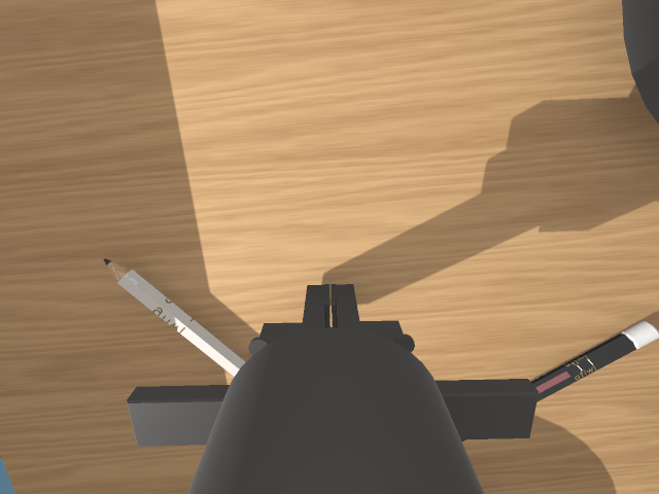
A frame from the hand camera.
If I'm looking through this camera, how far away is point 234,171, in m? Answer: Its depth is about 0.144 m.
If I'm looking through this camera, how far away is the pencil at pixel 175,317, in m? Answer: Its depth is about 0.151 m.
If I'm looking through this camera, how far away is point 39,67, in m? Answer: Its depth is about 0.133 m.
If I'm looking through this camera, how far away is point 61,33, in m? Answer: Its depth is about 0.130 m.
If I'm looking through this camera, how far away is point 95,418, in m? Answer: Its depth is about 0.173 m.
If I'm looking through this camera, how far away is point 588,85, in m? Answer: Its depth is about 0.138 m.
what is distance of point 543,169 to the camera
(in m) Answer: 0.146 m, roughly.
